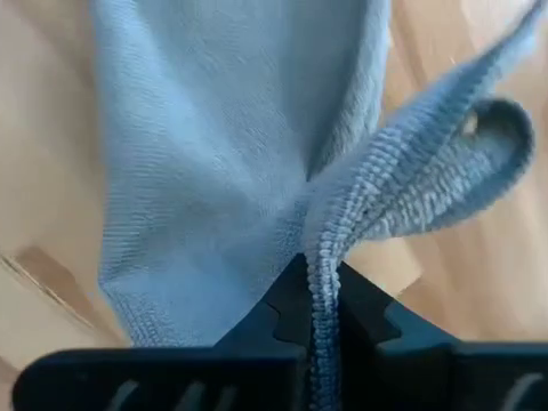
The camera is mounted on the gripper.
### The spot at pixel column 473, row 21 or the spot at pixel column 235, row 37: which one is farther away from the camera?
The spot at pixel column 473, row 21.

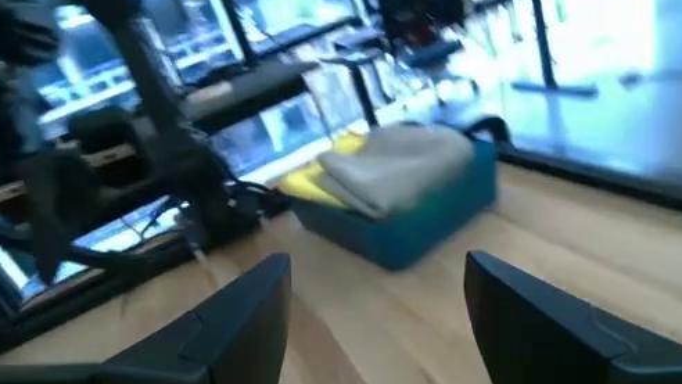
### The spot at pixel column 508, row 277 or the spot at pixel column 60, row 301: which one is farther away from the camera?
The spot at pixel column 60, row 301.

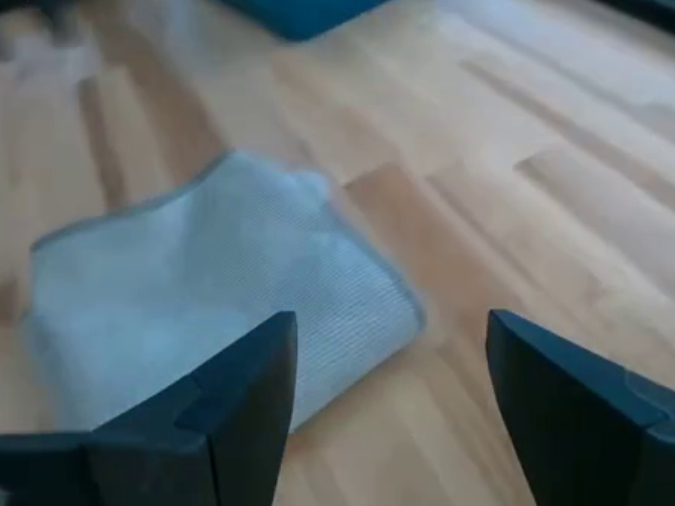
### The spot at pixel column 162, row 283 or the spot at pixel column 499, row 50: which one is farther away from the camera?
The spot at pixel column 499, row 50.

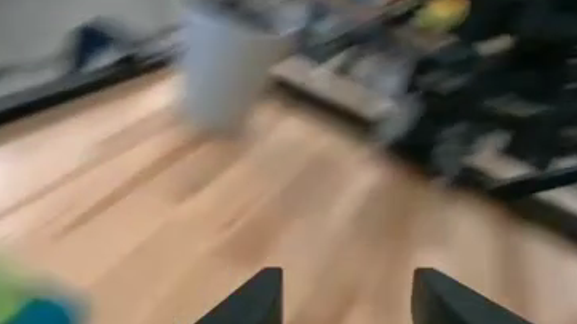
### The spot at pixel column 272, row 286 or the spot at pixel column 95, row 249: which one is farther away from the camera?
The spot at pixel column 95, row 249.

